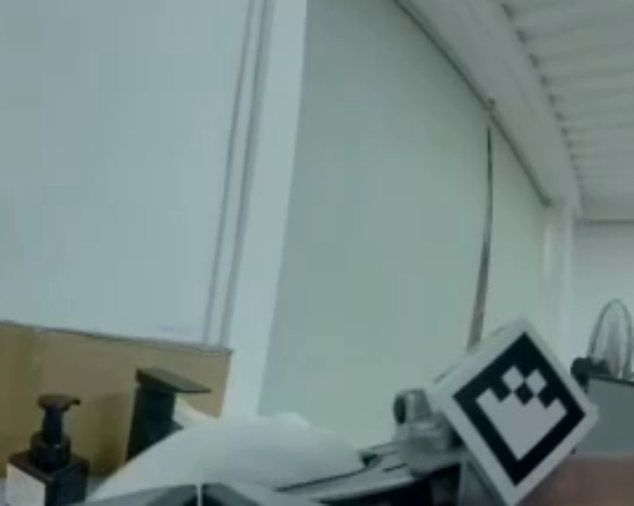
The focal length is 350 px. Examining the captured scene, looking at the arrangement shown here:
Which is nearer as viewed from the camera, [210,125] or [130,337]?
[130,337]

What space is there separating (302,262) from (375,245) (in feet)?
1.210

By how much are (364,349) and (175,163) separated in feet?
2.937

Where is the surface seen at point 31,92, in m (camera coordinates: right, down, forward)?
(-0.369, -0.245, 0.376)

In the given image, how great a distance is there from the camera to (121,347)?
0.419 metres

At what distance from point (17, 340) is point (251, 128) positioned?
0.525 metres

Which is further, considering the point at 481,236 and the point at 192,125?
the point at 481,236

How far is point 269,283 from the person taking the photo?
0.632 metres

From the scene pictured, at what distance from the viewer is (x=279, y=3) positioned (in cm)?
71.7

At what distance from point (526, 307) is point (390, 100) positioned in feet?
7.640

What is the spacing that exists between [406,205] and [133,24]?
114.9 cm

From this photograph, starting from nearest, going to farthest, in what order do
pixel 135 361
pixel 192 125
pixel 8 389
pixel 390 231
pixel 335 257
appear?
1. pixel 8 389
2. pixel 135 361
3. pixel 192 125
4. pixel 335 257
5. pixel 390 231

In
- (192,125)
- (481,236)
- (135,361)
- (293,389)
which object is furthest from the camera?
(481,236)

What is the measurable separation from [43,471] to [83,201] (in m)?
0.359

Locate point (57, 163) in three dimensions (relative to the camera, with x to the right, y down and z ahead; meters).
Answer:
(-0.340, -0.139, 0.399)

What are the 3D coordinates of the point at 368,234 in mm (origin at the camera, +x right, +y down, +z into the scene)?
(171, -63, 1236)

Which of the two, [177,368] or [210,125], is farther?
[210,125]

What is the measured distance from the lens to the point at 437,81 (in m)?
1.790

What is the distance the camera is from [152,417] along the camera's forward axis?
1.168ft

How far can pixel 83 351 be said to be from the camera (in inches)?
14.92

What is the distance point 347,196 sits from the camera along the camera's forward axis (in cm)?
115.8

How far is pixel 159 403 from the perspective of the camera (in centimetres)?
36.3

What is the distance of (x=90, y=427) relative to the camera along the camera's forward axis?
36.8cm
